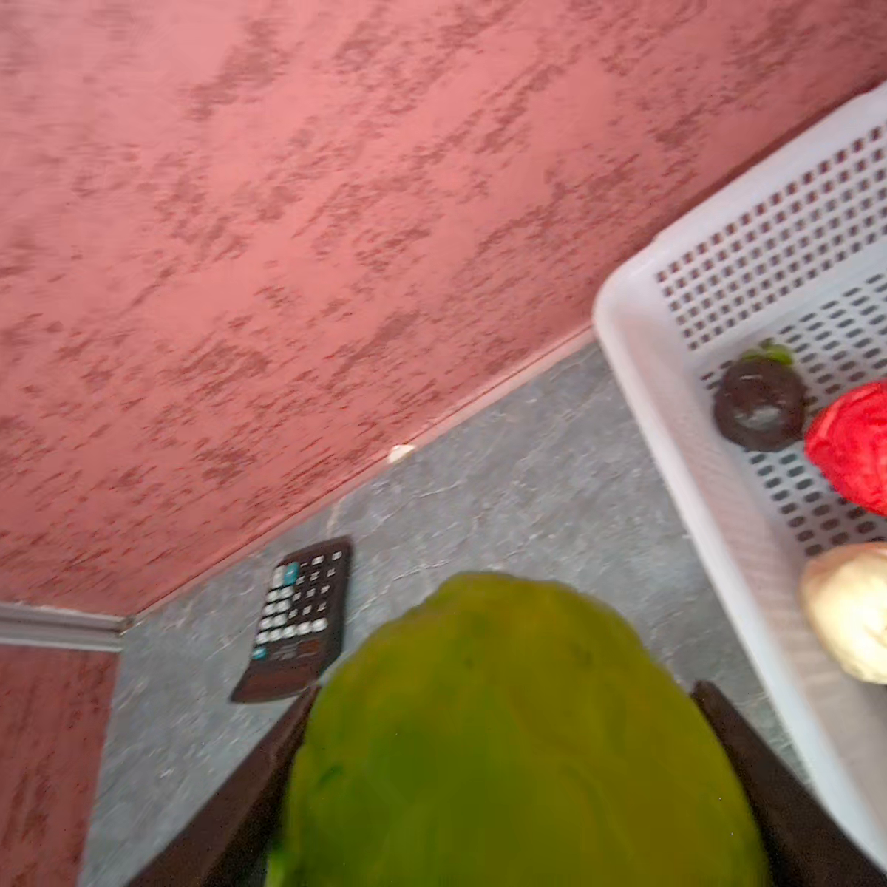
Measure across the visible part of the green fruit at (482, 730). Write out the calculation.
Actual size: about 5.8 cm
Edges: (307, 730), (710, 730)
Size in pixels = 710 - 307 = 403 px
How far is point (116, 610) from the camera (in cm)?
74.2
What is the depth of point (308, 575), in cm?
54.3
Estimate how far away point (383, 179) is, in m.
0.34
